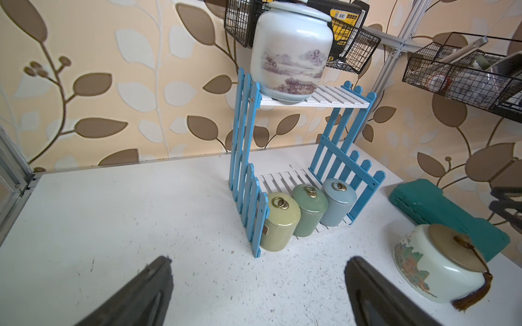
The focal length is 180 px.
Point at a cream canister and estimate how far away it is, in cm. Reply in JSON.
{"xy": [432, 268], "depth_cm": 36.2}
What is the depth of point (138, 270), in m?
0.321
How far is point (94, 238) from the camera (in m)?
0.348
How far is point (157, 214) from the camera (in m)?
0.411
